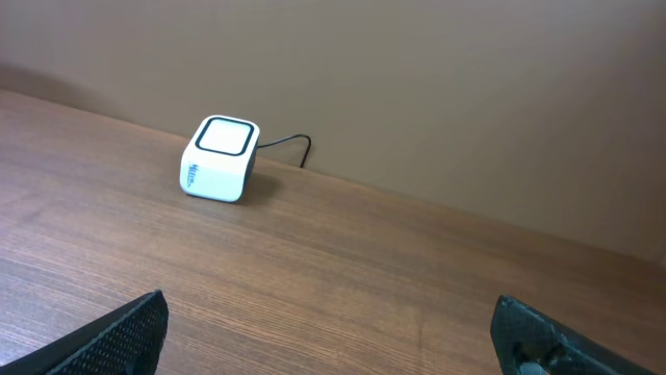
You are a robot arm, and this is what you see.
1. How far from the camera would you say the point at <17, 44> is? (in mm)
641 mm
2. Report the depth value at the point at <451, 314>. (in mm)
370 mm
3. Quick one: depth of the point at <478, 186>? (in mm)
591 mm
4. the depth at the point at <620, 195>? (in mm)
552 mm
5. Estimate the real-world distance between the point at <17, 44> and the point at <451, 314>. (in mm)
882 mm
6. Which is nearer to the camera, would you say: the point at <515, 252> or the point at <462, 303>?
the point at <462, 303>
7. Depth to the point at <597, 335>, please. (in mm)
388 mm
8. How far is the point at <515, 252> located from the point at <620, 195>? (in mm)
215 mm
